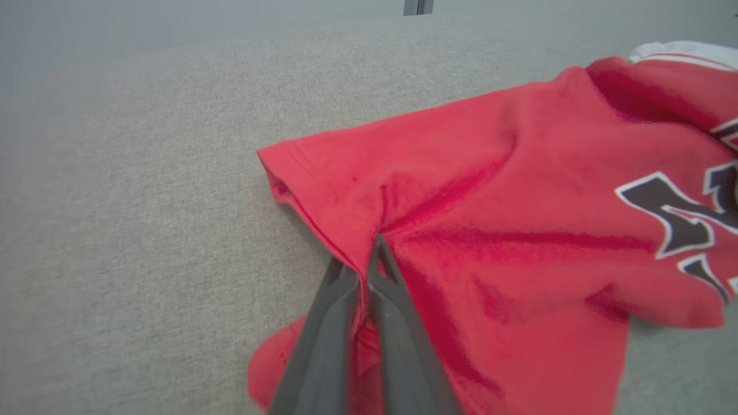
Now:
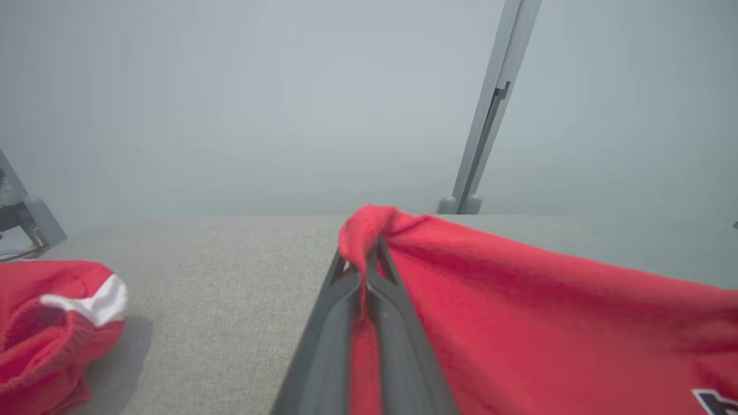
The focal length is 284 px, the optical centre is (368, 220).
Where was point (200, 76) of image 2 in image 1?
out of view
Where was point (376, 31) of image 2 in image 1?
out of view
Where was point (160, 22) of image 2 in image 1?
out of view
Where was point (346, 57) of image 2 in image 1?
out of view
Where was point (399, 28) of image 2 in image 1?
out of view
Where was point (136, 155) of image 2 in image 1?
out of view
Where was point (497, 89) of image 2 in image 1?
out of view
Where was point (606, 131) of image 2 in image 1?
out of view
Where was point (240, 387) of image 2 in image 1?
[88, 215]
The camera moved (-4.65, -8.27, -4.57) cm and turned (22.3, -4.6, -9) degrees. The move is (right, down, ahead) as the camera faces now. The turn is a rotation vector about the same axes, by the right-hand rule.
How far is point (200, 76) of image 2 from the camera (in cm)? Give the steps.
Match in image 1: out of view, so can't triangulate
Depth ~ 49.4 cm
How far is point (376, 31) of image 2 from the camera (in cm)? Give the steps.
Match in image 1: out of view, so can't triangulate
Depth ~ 48.4 cm
